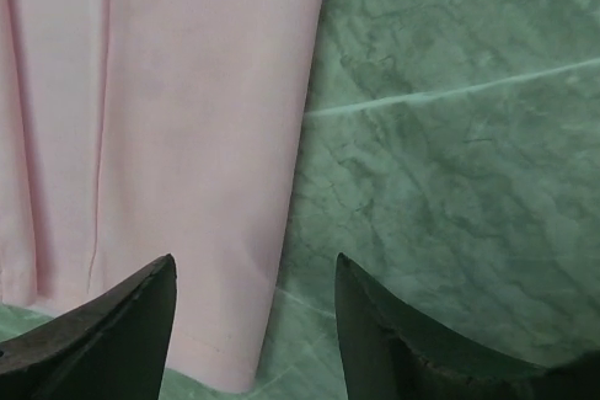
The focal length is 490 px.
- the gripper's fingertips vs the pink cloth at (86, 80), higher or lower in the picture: Lower.
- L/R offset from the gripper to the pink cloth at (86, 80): Left by 0.066 m.
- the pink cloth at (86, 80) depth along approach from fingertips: 0.075 m.
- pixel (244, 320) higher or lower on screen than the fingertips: Lower.
